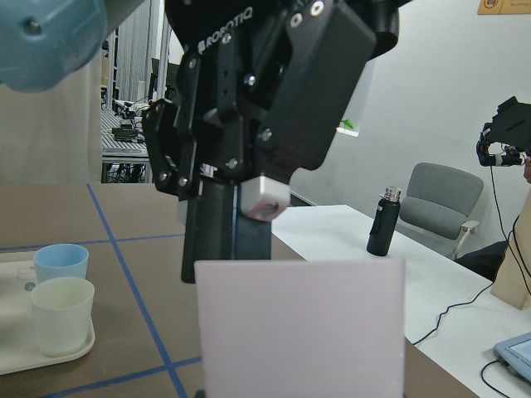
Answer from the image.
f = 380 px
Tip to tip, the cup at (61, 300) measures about 4.0 inches.
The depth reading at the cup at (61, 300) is 20.9 inches.
